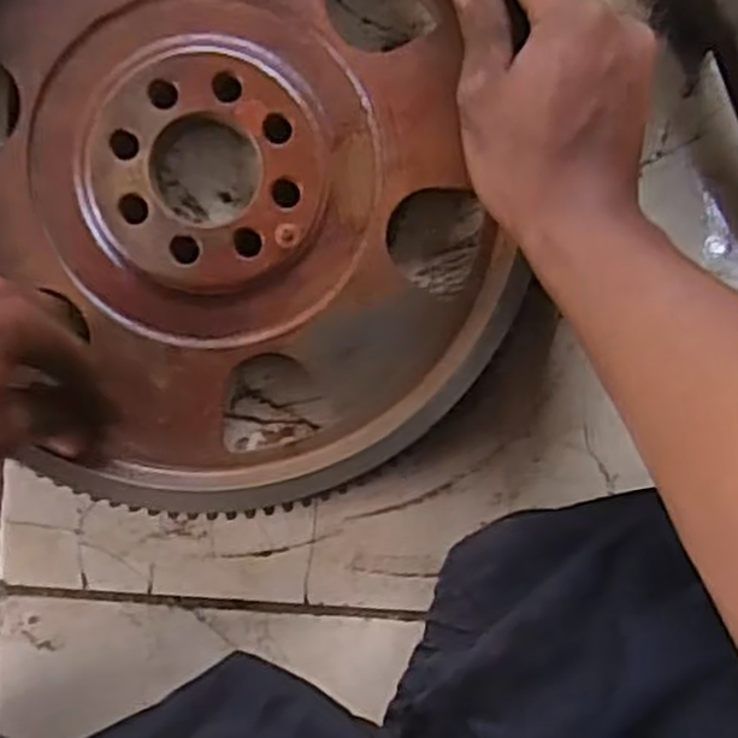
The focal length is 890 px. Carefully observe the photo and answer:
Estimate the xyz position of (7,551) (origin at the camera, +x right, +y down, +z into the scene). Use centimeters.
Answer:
(-18.4, 9.4, 45.8)

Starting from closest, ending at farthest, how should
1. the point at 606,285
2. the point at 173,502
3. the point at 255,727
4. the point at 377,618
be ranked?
the point at 606,285 → the point at 255,727 → the point at 173,502 → the point at 377,618

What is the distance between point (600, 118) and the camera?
1.219 ft

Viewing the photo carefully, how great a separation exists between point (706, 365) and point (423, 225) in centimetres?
20.0

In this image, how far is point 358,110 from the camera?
438 millimetres

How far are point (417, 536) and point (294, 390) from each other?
98 millimetres

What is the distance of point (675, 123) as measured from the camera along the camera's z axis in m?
0.46

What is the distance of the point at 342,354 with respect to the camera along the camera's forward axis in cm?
43.6

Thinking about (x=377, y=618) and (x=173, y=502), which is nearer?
(x=173, y=502)

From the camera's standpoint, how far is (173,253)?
1.427 feet

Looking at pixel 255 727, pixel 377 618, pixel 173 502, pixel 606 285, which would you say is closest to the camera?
pixel 606 285

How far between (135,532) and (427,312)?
0.612 ft

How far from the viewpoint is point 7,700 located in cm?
45.8

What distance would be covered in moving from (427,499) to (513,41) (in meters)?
0.22

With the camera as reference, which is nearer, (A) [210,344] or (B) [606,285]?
(B) [606,285]

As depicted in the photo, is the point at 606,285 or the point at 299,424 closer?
the point at 606,285

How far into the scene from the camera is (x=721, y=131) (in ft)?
1.50

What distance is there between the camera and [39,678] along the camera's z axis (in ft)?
1.51

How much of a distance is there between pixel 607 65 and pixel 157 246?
0.22m

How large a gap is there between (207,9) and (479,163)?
0.15 meters

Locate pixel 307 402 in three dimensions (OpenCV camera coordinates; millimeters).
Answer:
(-31, 18, 460)

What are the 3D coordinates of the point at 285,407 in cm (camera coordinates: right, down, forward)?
(-4.2, 2.1, 46.0)

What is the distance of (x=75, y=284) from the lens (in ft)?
1.42
